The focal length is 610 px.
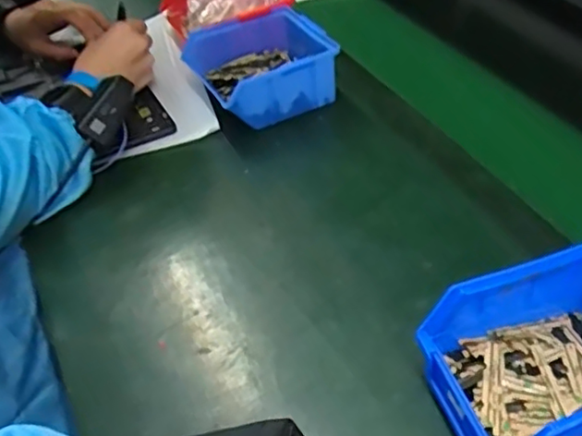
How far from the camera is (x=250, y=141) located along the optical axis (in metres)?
0.621

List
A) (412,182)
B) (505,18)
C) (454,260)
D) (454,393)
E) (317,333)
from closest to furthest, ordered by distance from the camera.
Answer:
(454,393) → (317,333) → (454,260) → (412,182) → (505,18)

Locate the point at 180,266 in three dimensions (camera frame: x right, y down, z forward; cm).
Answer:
(-8.8, 3.9, 50.2)

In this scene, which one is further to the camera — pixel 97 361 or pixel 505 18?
pixel 505 18

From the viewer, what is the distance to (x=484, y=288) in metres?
0.369

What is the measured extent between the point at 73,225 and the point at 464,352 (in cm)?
36.7

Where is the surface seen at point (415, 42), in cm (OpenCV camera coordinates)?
(21.0, -29.6, 101.7)

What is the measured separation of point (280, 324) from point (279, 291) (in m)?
0.033

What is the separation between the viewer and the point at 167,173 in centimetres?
61.1

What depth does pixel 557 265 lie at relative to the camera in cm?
37.3

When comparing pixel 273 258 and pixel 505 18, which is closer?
pixel 273 258

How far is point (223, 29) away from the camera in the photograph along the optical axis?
65.3 centimetres

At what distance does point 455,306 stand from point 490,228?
157 millimetres

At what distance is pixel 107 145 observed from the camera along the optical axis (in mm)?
569

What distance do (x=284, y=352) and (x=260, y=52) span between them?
38.0 cm

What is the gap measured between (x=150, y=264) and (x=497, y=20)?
2.587 ft

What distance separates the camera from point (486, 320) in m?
0.389

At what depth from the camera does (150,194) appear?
594mm

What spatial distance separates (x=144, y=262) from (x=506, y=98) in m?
0.881

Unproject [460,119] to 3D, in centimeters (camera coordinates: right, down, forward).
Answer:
(34.0, -19.8, 119.6)

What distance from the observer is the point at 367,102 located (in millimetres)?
641

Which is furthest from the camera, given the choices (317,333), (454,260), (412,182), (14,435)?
(412,182)

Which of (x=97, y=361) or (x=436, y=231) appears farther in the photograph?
(x=436, y=231)
